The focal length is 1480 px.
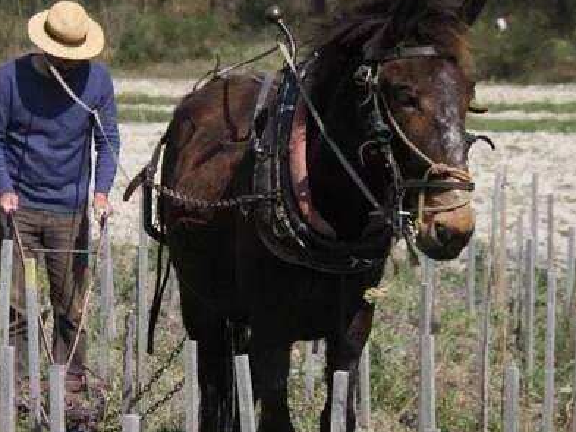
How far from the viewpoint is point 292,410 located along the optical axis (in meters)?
7.18

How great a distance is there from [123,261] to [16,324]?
3.05 metres

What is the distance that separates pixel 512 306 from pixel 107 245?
3.30 m

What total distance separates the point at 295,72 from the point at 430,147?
2.67ft

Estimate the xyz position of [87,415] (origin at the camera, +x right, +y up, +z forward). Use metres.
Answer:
(-0.85, -0.84, 6.22)

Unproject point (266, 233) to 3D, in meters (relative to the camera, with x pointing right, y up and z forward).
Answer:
(-0.08, -0.06, 5.19)

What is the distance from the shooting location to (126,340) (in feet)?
20.4

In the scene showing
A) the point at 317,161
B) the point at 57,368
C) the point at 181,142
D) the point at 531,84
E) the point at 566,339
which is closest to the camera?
the point at 57,368

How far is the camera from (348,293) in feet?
17.5

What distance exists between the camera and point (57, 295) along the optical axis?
6730mm

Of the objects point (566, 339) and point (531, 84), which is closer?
point (566, 339)

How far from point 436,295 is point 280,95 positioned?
4.10 m

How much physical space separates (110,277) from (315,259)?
1932 mm

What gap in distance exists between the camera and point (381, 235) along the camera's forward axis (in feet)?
16.9

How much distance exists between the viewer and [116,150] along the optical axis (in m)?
6.70

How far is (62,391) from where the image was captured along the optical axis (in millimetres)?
4341

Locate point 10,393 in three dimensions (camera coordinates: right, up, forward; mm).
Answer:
(-883, -566, 4701)

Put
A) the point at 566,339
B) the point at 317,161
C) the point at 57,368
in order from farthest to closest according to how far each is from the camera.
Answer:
the point at 566,339
the point at 317,161
the point at 57,368

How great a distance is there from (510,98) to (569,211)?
1298cm

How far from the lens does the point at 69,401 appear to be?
646 centimetres

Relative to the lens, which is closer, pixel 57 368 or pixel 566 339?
pixel 57 368

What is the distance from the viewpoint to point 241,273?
5486 millimetres

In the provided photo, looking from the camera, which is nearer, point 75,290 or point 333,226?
point 333,226
